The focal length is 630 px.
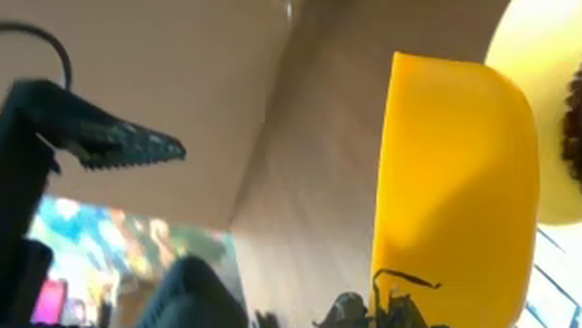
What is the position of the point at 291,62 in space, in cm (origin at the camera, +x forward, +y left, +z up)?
(97.1, -0.2, 15.9)

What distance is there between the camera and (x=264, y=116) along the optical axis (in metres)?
1.060

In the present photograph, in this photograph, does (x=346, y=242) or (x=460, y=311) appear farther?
(x=346, y=242)

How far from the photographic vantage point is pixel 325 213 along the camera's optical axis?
0.683 meters

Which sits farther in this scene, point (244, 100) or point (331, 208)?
point (244, 100)

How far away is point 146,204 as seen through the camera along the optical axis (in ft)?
3.591

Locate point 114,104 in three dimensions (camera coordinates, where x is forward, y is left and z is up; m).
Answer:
(1.024, 0.273, 0.096)

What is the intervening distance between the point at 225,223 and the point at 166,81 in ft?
0.882

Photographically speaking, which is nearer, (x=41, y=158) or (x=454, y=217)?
(x=454, y=217)

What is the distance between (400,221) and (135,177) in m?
0.986

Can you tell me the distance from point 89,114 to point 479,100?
244 millimetres

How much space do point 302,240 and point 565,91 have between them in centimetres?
48.3

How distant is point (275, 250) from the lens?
81.9cm

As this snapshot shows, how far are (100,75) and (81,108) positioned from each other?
707mm

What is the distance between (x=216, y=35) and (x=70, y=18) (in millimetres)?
212

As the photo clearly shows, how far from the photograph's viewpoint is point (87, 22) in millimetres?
971

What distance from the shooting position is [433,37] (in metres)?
0.529

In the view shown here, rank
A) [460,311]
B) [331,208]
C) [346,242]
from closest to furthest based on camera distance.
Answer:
[460,311] → [346,242] → [331,208]

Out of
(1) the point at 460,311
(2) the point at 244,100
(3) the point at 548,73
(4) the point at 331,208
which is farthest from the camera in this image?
(2) the point at 244,100

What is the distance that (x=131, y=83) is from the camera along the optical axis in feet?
3.332

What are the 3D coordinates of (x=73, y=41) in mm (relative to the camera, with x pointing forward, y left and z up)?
(980, 322, 187)

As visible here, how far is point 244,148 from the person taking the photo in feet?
3.536

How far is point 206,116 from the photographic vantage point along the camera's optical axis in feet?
3.444
